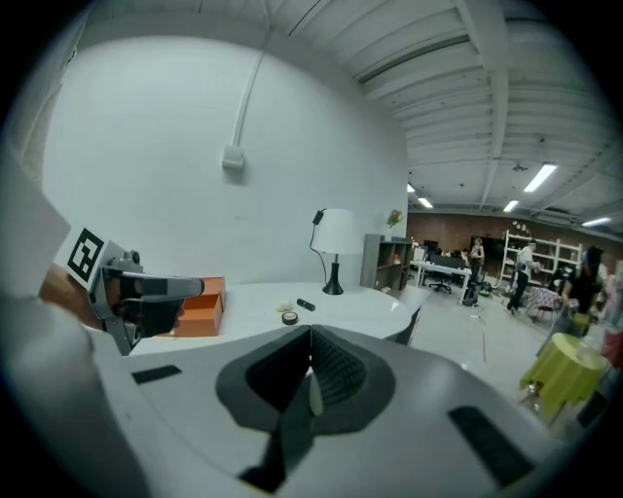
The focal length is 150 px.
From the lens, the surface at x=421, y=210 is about four thousand two hundred thirty-four millimetres away.
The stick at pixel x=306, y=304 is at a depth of four hundred ninety-five millimetres.
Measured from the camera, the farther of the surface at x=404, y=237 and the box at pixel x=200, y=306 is the surface at x=404, y=237.
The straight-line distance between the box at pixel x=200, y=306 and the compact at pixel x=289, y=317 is two hundred ninety-six millimetres.
